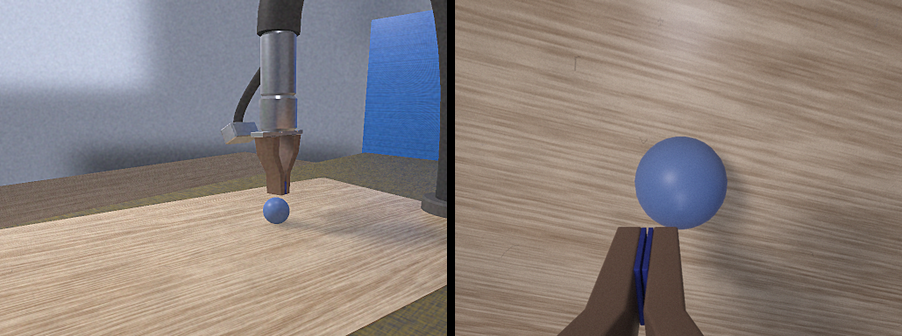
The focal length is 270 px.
Which would the camera see as farther away: the ball seen at x=680, y=182 or point x=751, y=210? Reply in plain English.

Comparing how far the ball seen at x=680, y=182 and point x=751, y=210 are from the camera, the farther is point x=751, y=210.

Which one is deeper in the image, point x=713, y=257 or point x=847, y=163? Reply in plain English.

Of the two, point x=847, y=163 and point x=713, y=257, the farther is point x=713, y=257.

Judging from the image, how far is point x=734, y=83 from the ball seen at x=680, y=182? A rough figure will do. Reply in plain English.

Point x=734, y=83 and the ball seen at x=680, y=182 sit about 46 millimeters from each other.

